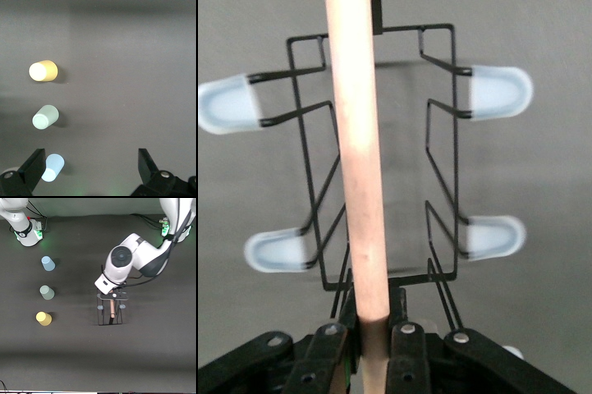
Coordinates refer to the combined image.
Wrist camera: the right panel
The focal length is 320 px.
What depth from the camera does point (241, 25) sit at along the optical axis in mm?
307

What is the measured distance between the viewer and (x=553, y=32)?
32.6 cm

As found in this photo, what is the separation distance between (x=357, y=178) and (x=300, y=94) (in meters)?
0.261

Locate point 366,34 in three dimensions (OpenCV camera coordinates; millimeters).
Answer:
(-8, -46, 89)

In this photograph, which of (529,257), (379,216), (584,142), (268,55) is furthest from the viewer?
(529,257)

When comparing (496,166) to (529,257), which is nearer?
(496,166)

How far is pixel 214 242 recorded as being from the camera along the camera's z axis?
0.357m

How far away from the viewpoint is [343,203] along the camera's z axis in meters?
0.355

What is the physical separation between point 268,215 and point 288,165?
61 mm

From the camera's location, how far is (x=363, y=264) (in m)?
0.110

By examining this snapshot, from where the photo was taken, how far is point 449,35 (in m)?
0.321

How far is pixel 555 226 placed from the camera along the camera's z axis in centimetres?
38.0

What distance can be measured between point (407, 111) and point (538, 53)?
0.150 metres

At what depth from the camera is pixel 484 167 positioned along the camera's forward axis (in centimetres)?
35.6

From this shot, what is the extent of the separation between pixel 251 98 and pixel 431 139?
0.258 m

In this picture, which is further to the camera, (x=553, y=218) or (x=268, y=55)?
(x=553, y=218)

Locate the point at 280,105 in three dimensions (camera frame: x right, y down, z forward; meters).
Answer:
(-0.117, -0.094, 0.327)
